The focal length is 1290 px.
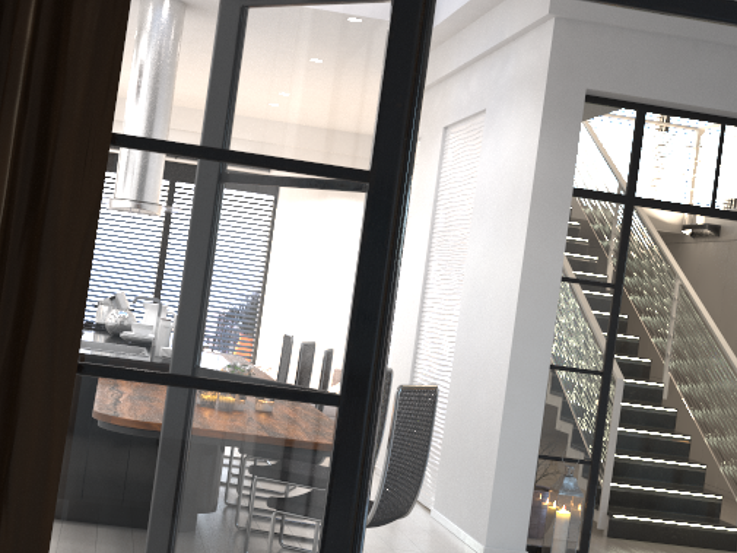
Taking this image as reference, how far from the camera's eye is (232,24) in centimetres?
289

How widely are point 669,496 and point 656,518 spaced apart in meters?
0.39

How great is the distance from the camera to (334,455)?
293 cm

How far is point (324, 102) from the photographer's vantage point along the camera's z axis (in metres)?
2.93

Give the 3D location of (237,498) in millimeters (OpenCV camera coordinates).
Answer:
(-296, 499, 2899)

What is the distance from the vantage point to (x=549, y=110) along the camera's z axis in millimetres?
7402

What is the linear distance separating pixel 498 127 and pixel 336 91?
5396 mm

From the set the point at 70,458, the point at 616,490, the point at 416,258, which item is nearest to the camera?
the point at 70,458

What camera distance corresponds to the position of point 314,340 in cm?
293

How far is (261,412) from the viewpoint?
291 cm

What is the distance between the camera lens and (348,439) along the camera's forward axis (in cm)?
294

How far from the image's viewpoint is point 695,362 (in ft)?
32.6

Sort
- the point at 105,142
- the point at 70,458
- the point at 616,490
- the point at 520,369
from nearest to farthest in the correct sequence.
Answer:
1. the point at 105,142
2. the point at 70,458
3. the point at 520,369
4. the point at 616,490

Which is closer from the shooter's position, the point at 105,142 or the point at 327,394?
the point at 105,142

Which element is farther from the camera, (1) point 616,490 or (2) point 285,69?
(1) point 616,490

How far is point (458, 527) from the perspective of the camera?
789 cm

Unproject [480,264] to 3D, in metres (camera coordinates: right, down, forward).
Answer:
(0.70, -0.07, 8.20)

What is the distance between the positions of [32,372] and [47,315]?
0.11 meters

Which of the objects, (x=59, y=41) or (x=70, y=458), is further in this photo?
(x=70, y=458)

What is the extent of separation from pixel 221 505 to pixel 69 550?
0.35 m

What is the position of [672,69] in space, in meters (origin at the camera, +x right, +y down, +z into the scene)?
(1.73, -1.19, 7.54)

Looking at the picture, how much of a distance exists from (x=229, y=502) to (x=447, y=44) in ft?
23.6

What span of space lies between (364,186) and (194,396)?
61 centimetres
